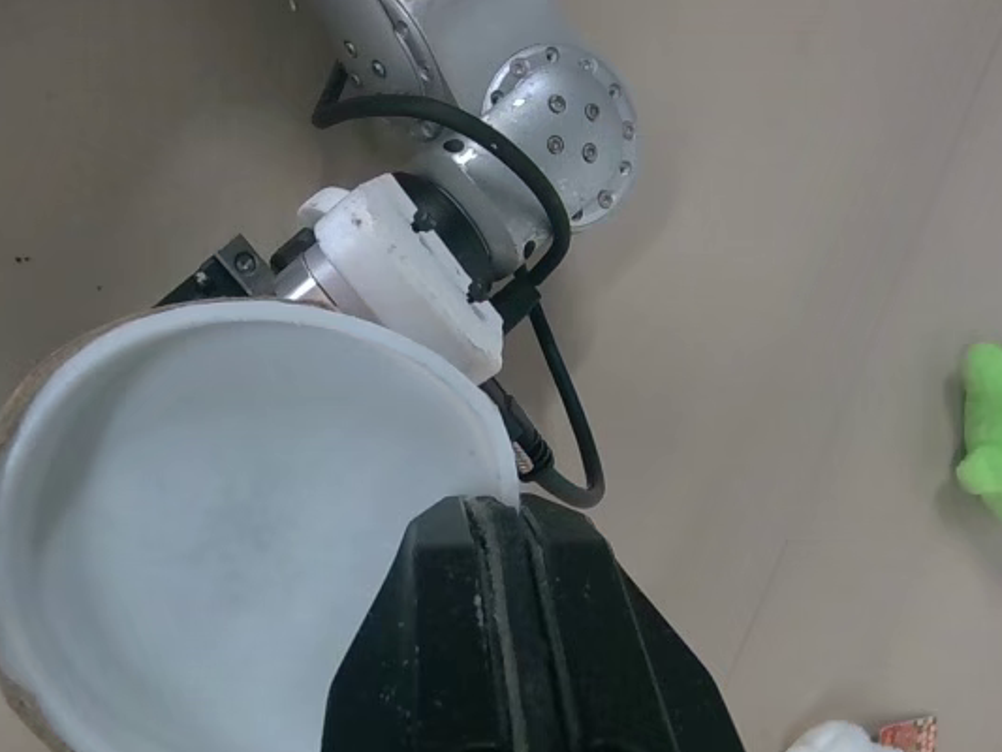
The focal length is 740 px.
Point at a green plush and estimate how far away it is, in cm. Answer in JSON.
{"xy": [993, 469], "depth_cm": 38.2}
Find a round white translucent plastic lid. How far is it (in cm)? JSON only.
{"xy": [207, 487], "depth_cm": 10.3}
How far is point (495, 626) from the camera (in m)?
0.065
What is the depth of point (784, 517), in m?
0.350
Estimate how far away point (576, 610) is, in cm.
6.7
